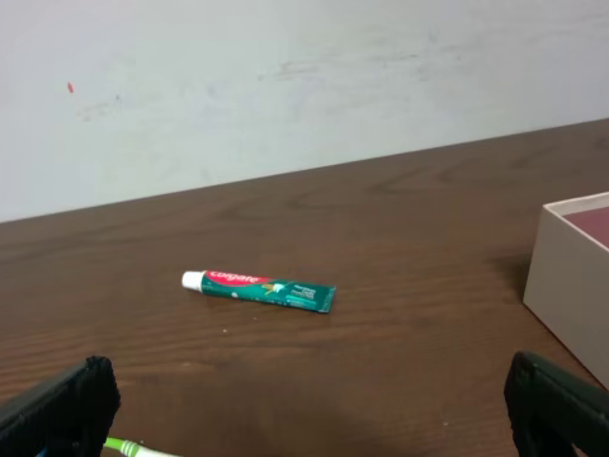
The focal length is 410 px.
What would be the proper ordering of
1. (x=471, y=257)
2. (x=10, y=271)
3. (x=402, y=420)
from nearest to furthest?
1. (x=402, y=420)
2. (x=471, y=257)
3. (x=10, y=271)

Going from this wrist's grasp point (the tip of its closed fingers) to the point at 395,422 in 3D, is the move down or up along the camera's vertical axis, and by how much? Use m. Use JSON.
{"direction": "down", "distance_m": 0.092}

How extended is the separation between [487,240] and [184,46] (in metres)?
0.431

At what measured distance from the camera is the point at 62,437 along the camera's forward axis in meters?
0.075

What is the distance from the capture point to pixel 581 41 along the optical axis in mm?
587

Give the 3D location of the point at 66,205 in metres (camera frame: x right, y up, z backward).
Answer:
(-0.354, 0.035, -0.606)

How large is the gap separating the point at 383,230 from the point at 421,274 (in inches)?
3.39

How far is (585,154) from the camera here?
559 millimetres

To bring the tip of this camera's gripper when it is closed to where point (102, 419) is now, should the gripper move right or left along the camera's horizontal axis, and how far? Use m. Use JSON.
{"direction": "left", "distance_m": 0.042}

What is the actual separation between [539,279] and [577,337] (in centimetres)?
4.9

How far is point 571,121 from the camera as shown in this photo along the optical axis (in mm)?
649

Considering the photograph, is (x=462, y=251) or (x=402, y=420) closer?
(x=402, y=420)

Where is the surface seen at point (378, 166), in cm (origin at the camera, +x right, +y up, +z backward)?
(10.8, 9.0, -60.5)

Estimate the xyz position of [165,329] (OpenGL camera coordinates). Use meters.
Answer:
(-0.125, -0.090, -0.367)

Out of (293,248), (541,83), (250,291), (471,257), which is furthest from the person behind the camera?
(541,83)

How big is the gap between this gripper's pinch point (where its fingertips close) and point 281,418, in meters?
0.207

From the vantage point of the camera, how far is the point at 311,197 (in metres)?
0.548

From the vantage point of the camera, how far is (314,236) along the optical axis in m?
0.467

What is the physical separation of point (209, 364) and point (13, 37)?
1.538 ft

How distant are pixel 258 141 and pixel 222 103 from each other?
72 millimetres

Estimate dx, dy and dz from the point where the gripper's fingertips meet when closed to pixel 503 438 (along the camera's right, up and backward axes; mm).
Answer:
(122, -93, -153)

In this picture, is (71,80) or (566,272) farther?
(71,80)

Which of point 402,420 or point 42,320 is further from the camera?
point 42,320

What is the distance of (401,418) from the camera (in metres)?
0.268

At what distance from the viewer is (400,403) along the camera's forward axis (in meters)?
0.277

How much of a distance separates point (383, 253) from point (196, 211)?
268 mm

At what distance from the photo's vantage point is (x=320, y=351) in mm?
325
